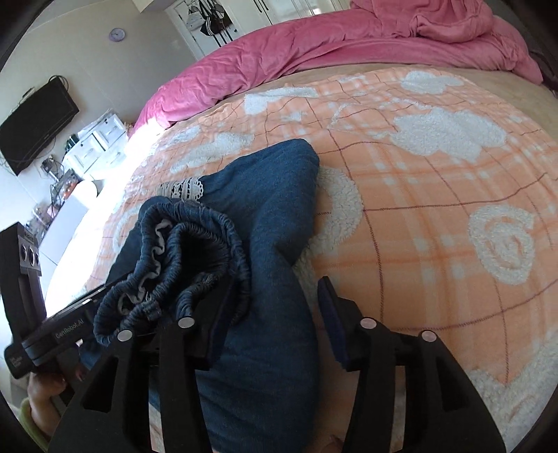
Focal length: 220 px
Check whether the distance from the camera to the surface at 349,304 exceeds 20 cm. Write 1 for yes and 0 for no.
0

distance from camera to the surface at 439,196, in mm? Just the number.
118

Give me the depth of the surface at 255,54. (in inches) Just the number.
19.6

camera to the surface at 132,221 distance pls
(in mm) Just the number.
290

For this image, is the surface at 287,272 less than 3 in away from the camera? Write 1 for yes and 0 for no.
0

